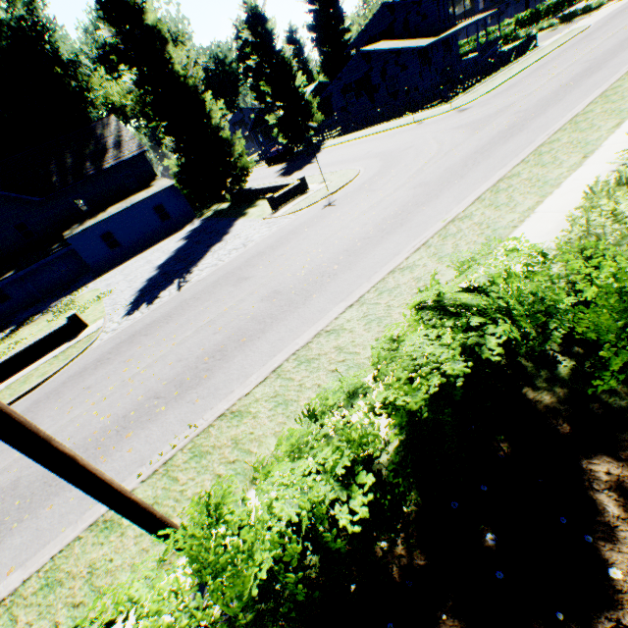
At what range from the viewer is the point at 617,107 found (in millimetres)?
10961

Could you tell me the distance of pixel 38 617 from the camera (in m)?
4.50

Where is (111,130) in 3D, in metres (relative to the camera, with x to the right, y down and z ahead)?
(-20.60, -18.60, 31.92)

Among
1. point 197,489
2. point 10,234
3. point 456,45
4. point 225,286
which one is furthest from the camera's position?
point 456,45

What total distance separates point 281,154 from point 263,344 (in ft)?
120

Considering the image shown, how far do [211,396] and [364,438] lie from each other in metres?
5.24

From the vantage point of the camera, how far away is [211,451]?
5.71m

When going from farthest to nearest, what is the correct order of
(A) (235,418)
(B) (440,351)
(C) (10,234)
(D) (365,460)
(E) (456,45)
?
(E) (456,45) > (C) (10,234) > (A) (235,418) > (B) (440,351) > (D) (365,460)

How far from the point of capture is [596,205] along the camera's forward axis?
18.0 feet

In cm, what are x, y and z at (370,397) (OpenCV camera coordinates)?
(61, 90, 338)

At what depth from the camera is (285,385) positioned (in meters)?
6.36

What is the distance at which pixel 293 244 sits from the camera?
13.1 meters

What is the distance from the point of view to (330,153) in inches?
1161

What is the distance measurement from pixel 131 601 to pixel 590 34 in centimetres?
4116

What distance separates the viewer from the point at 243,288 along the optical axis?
11.5 meters

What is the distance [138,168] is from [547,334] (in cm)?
3717

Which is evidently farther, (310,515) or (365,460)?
(365,460)

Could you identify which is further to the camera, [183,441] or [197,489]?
[183,441]

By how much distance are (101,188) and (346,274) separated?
1244 inches

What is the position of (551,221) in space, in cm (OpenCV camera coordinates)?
(547, -213, 721)

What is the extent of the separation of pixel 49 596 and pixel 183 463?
2.40 metres

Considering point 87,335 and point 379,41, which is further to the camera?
point 379,41

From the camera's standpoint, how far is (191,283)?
1442 centimetres
